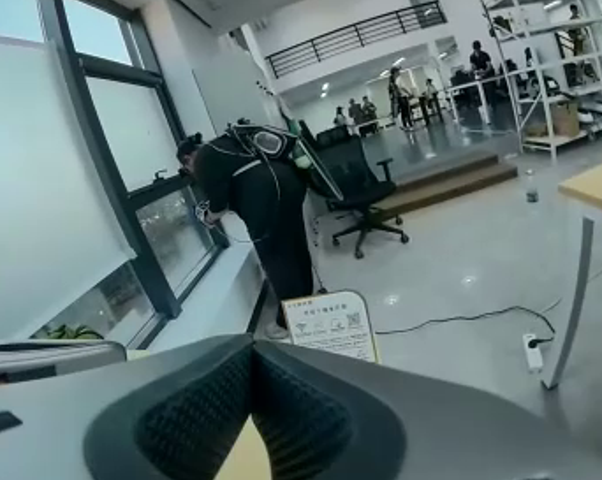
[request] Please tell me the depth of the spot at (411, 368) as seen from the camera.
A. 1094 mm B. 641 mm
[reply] A.
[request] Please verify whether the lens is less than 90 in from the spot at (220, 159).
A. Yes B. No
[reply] A.
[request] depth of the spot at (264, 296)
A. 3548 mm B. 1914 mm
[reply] B.
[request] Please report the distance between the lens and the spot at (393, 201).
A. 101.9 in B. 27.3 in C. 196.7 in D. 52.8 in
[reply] A.
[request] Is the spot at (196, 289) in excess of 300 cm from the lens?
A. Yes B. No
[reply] B.
